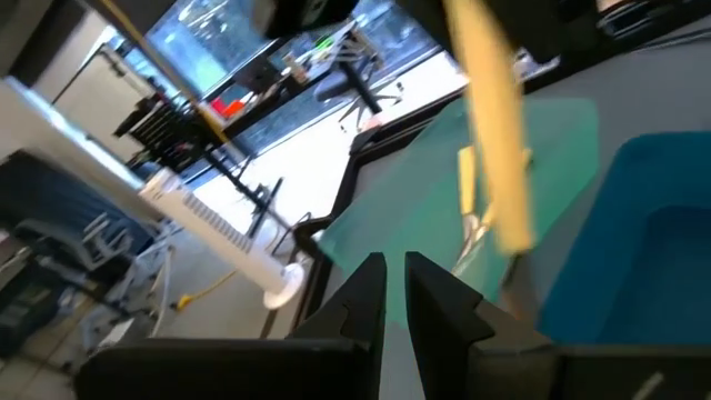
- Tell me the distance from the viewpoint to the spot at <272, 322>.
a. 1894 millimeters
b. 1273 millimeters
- a
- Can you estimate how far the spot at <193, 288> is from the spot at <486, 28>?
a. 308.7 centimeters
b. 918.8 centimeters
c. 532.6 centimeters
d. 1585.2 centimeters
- a
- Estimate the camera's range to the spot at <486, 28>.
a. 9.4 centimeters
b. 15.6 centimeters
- a
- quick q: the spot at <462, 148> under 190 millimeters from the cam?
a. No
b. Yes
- a
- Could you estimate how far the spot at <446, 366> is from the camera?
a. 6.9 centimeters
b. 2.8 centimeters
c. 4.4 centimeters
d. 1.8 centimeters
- a
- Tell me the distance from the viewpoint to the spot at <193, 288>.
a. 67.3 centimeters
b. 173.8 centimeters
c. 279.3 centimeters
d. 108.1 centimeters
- c
